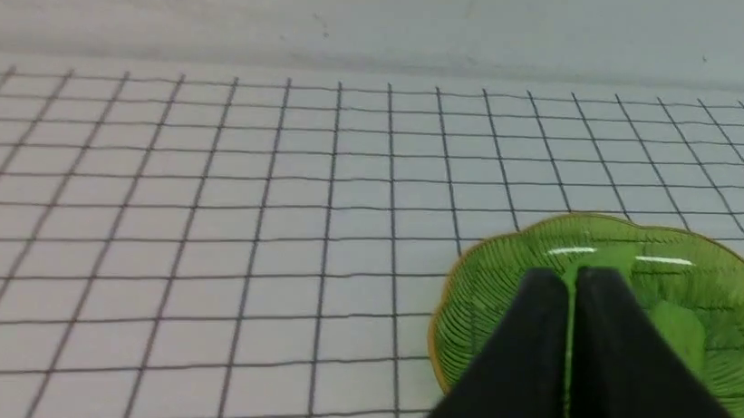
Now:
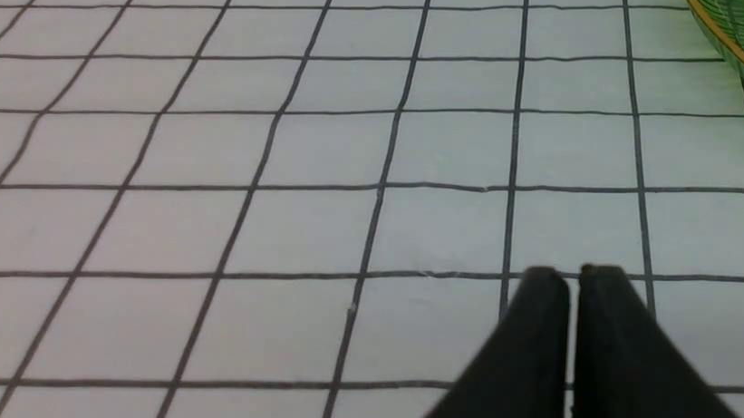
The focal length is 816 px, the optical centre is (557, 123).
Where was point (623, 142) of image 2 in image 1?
out of view
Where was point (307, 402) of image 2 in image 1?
out of view
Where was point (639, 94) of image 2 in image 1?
out of view
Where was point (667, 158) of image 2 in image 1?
out of view
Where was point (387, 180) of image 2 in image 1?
out of view
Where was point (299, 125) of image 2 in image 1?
out of view
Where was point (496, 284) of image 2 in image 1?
out of view
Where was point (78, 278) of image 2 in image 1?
out of view
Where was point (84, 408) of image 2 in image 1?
out of view
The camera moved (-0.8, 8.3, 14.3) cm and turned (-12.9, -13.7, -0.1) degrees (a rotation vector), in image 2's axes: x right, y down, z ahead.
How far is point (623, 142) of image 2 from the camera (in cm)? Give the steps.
Match in image 1: out of view, so can't triangulate
Depth by eye ≈ 32.0 cm
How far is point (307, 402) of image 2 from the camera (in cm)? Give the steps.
Match in image 1: out of view, so can't triangulate
Depth by eye ≈ 23.8 cm
